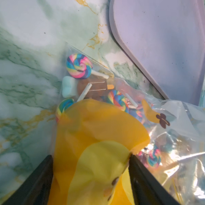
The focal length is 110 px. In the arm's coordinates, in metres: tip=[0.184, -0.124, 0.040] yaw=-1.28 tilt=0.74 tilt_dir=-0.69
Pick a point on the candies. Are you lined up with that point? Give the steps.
Candies: at (78, 65)
Spot straight below the gripper: (89, 161)
Gap right in the image ≈ 0.003 m
Gap up in the image ≈ 0.076 m
Image right, in the arm's axes = (cos(yaw), sin(yaw)) = (cos(-1.28), sin(-1.28)) = (0.287, -0.958)
Image up, in the arm's axes = (-sin(yaw), cos(yaw)) = (0.958, 0.287)
Move = gap right * image right + gap up * image up = 0.003 * (0.287, -0.958) + 0.076 * (0.958, 0.287) = (0.074, 0.019) m
New position = tip + move = (0.184, -0.124) + (0.074, 0.019) = (0.258, -0.105) m
Distance to move = sqrt(0.074^2 + 0.019^2) = 0.076 m
Lined up (within 0.02 m)? 0.076 >= 0.02, so no
